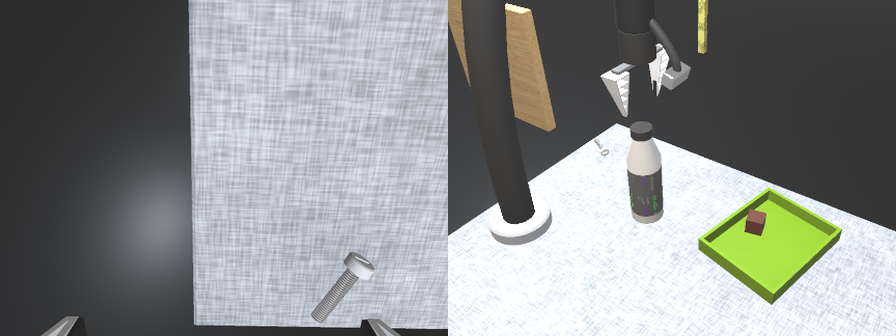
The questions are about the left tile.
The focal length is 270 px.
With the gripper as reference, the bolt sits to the right.
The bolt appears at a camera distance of 15.7cm.
